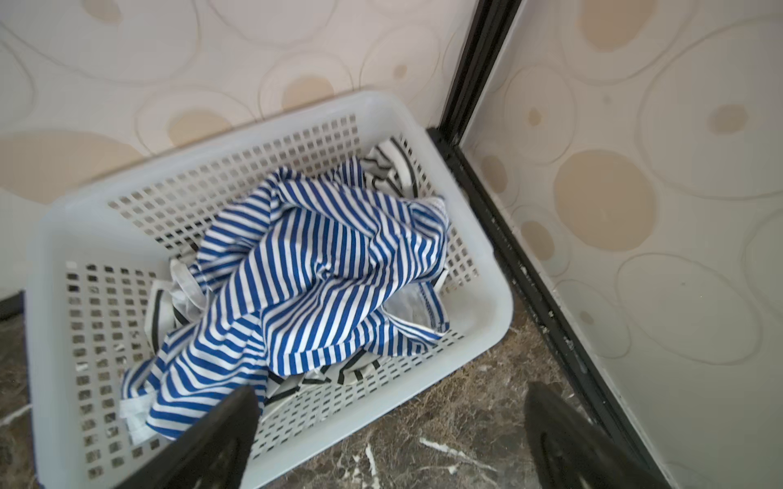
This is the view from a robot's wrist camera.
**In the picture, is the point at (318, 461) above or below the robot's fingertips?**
In the picture, the point at (318, 461) is below the robot's fingertips.

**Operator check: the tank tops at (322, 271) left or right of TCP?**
Left, that's it.

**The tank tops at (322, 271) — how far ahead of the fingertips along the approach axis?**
About 5 inches.

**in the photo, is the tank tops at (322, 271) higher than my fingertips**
Yes.

